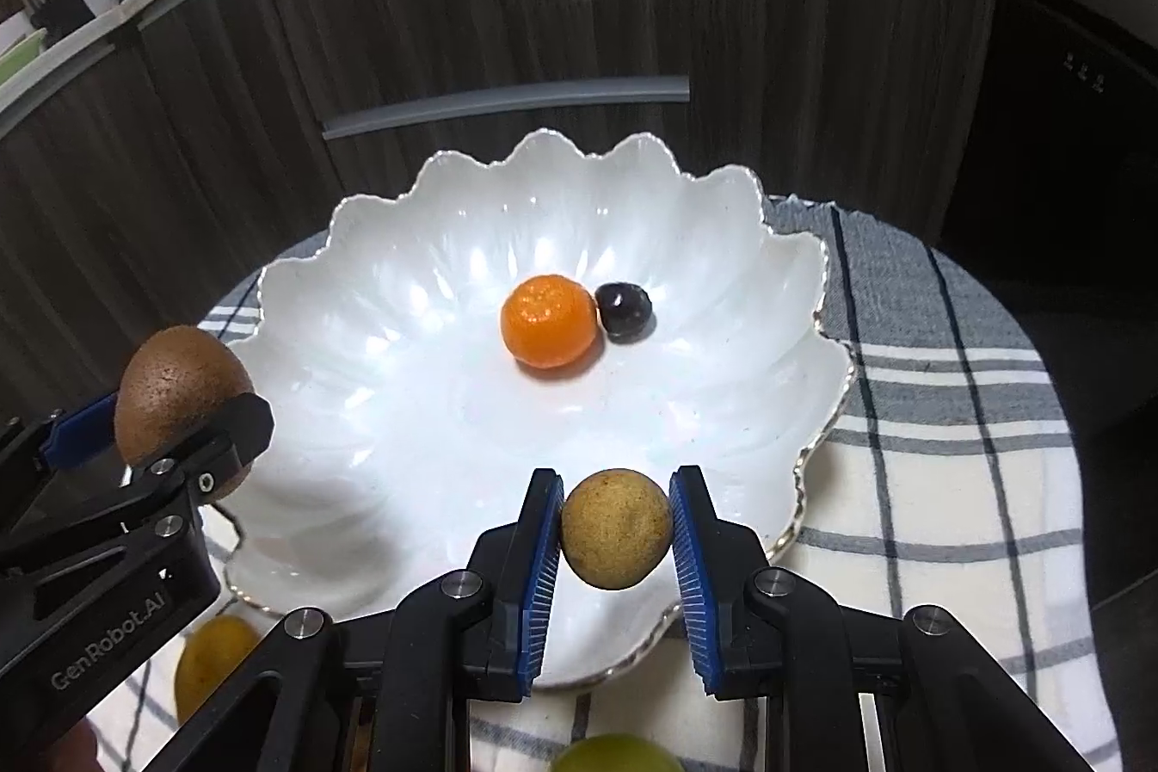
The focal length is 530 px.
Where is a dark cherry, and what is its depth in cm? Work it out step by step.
Position in the image: (623, 305)
Opposite edges: (618, 282), (632, 338)
Apparent size = √((632 - 618)² + (338 - 282)²) = 58 px
Actual size ≈ 2.8 cm
Distance from the camera = focal length · actual size / apparent size = 530 · 2.8 / 58 = 25.6 cm
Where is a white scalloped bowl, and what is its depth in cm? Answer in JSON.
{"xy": [413, 433], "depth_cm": 24.5}
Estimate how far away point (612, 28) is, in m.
0.589
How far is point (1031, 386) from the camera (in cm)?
22.5
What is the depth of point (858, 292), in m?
0.283
